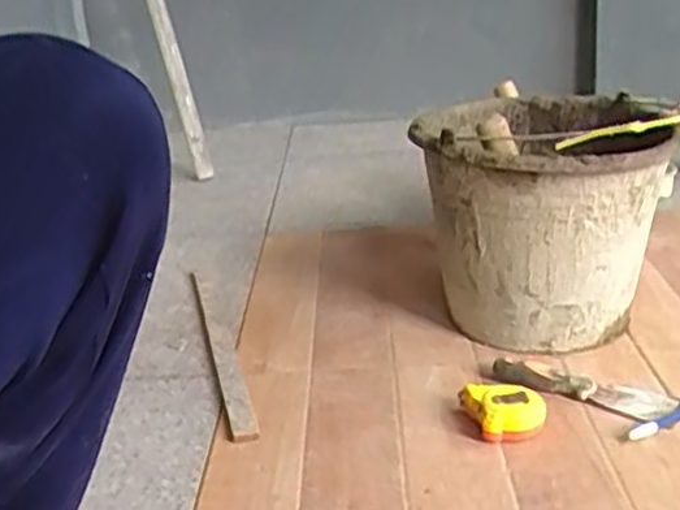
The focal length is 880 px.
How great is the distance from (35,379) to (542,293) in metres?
0.691

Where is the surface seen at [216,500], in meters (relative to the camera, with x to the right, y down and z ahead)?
(-0.117, 0.232, 0.834)

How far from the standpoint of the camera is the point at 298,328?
3.812ft

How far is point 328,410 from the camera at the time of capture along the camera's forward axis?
0.955 m

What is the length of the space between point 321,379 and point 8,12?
1.113m

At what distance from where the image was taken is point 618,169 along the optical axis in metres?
0.946

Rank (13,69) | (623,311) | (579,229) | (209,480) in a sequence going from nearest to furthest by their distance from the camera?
1. (13,69)
2. (209,480)
3. (579,229)
4. (623,311)

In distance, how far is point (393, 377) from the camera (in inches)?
39.79

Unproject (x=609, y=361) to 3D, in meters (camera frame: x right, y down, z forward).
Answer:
(0.315, 0.124, 1.019)

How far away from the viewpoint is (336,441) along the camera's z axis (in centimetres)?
89.0

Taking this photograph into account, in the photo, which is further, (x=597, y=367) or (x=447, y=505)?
(x=597, y=367)

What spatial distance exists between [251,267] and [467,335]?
0.410 m

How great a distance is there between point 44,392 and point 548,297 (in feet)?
2.243

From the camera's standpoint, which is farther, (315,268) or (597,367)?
(315,268)

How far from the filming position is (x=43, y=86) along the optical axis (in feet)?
1.369

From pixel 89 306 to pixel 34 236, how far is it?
0.042 meters

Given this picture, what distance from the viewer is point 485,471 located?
82.1cm

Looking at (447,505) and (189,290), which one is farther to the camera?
(189,290)

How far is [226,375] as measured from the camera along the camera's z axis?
103.0 centimetres

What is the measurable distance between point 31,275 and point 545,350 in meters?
0.737

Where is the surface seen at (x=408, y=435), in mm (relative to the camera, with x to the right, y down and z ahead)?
(71, 184, 897)

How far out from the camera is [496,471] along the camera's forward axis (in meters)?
0.821

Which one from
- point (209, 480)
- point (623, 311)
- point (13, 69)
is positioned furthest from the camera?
point (623, 311)
